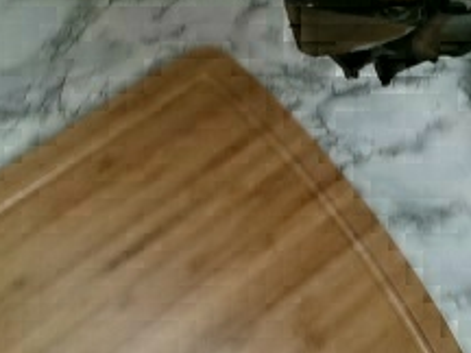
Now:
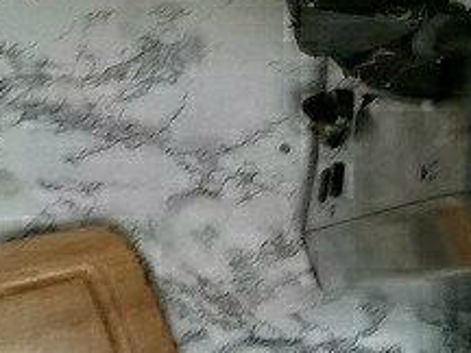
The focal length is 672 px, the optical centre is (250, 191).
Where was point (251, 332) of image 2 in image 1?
[332, 88]
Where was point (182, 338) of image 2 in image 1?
[287, 108]
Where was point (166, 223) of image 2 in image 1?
[240, 36]
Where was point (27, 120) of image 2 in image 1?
[114, 1]
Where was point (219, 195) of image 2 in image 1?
[268, 3]
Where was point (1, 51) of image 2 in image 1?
out of view
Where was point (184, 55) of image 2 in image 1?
out of view
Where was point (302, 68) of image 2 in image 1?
out of view
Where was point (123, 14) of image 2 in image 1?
out of view
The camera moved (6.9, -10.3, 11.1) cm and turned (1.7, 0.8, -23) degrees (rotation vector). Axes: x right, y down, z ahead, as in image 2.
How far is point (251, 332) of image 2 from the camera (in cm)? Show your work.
Match in image 1: (332, 88)
Lens distortion: small
With the camera's turn undone = (332, 88) rotated by (-1.7, -0.8, 23) degrees = (352, 146)
Shift in y = 146 - 332 = -186 px
Pixels from centre = 146 - 191 = -45 px
Depth = (focal length * move down - pixels from centre * move ahead) / shift = (672 * (-10.3) - (-45) * 11.1) / (-186) = (-6921.6 - (-499.5)) / (-186) = -6422.1 / (-186) = 34.5 cm
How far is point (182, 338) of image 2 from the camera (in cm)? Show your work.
Match in image 1: (287, 108)
Lens distortion: small
With the camera's turn undone = (287, 108) rotated by (-1.7, -0.8, 23) degrees = (303, 147)
Shift in y = 147 - 338 = -191 px
Pixels from centre = 147 - 191 = -44 px
Depth = (focal length * move down - pixels from centre * move ahead) / shift = (672 * (-10.3) - (-44) * 11.1) / (-191) = (-6921.6 - (-488.4)) / (-191) = -6433.2 / (-191) = 33.7 cm
